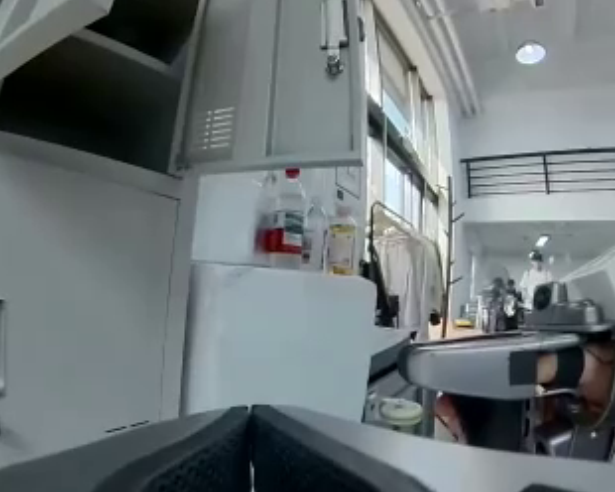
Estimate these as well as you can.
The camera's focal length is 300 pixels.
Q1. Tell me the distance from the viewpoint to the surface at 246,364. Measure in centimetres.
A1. It's 43.4 centimetres away.

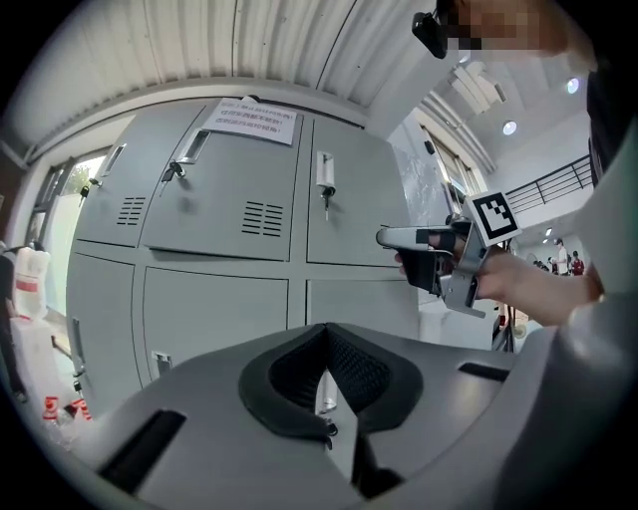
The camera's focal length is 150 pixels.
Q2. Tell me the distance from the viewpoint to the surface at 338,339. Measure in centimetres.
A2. It's 9.0 centimetres away.

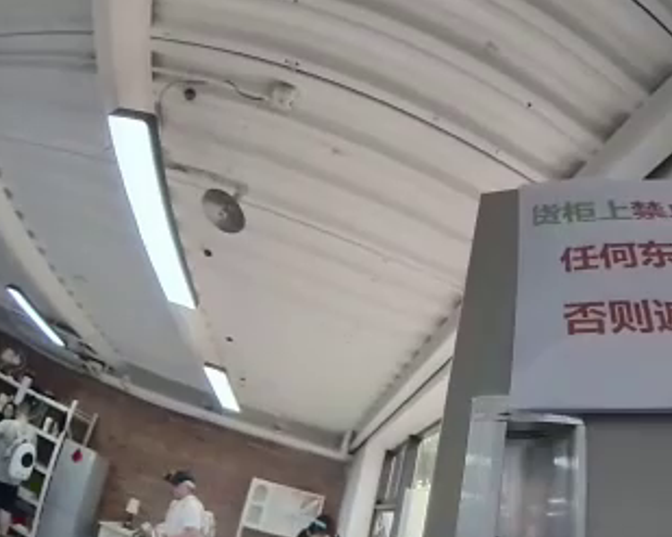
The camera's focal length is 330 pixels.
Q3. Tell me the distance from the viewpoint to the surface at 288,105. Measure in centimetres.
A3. It's 140.8 centimetres away.

